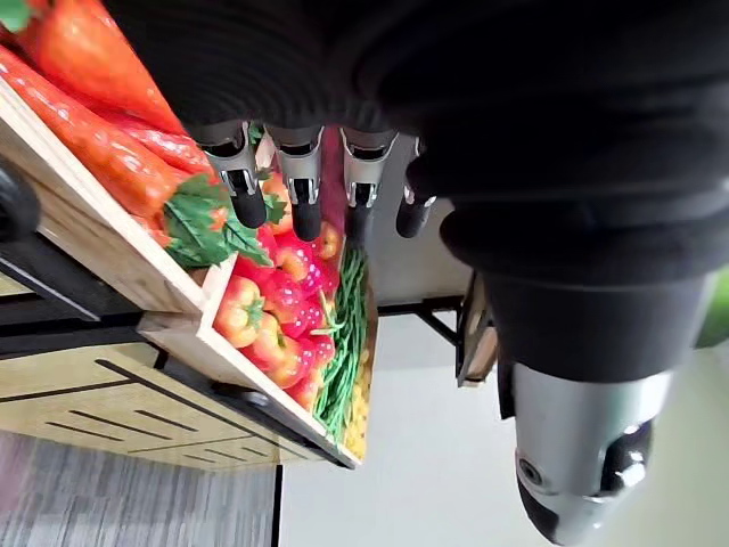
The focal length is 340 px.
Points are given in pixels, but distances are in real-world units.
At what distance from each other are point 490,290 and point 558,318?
14mm

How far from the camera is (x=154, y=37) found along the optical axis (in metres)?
0.060

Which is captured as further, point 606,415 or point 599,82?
point 606,415

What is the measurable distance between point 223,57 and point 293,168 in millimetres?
83

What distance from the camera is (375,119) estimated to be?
7.1 cm

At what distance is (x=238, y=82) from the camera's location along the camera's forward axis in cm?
7.0

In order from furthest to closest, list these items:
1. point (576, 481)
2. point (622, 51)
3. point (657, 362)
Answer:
point (576, 481)
point (657, 362)
point (622, 51)

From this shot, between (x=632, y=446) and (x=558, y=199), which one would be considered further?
(x=632, y=446)

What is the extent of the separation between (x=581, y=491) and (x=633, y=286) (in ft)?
0.208

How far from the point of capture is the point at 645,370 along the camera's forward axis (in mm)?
61

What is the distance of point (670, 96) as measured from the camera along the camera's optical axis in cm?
4.2

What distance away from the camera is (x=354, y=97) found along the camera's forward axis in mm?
65

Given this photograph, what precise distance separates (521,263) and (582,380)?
0.093 feet

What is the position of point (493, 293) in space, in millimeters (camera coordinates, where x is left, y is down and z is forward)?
(-25, 2, 71)

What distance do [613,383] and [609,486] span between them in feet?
0.121

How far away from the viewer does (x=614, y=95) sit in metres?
0.043

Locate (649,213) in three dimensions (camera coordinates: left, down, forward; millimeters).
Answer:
(-39, -10, 48)

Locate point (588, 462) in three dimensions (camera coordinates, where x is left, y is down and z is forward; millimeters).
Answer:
(-50, 41, 80)

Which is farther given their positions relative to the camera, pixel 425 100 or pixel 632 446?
pixel 632 446

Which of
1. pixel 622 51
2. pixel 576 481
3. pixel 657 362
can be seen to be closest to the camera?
pixel 622 51

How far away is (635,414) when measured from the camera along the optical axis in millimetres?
68

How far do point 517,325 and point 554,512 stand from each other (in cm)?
6.7

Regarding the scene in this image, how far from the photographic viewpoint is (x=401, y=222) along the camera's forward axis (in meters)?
0.176
